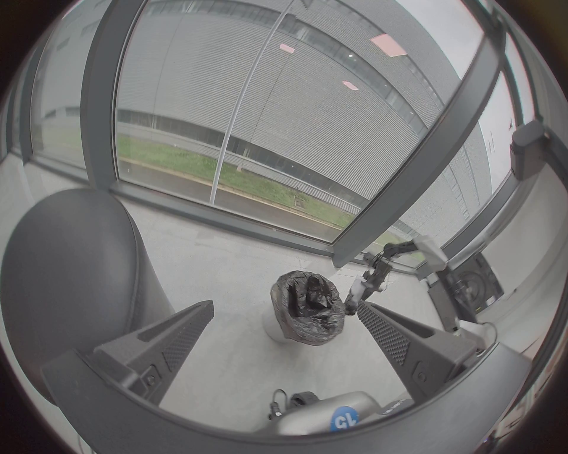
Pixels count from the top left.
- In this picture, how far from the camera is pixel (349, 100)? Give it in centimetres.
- Approximately 46.3 centimetres
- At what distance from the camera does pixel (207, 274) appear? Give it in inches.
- Approximately 22.7 inches
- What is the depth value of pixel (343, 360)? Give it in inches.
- Approximately 21.7 inches
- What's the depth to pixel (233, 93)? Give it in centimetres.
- Approximately 42.9 centimetres
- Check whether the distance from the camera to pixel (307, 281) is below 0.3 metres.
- No
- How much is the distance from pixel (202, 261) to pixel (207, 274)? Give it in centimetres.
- Approximately 6.5 centimetres
